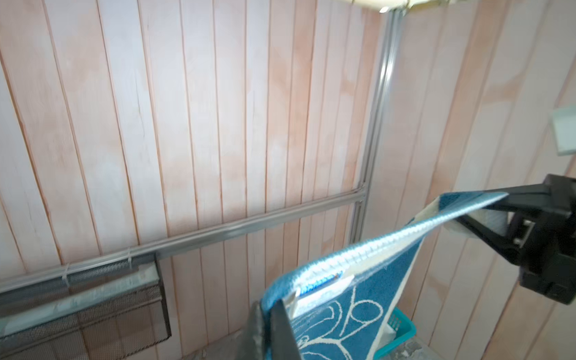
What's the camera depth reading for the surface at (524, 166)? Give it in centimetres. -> 60.4
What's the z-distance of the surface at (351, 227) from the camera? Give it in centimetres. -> 99.4
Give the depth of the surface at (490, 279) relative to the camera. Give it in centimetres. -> 67.8
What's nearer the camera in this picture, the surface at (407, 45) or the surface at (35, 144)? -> surface at (35, 144)
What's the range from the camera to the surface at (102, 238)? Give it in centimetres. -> 46.4
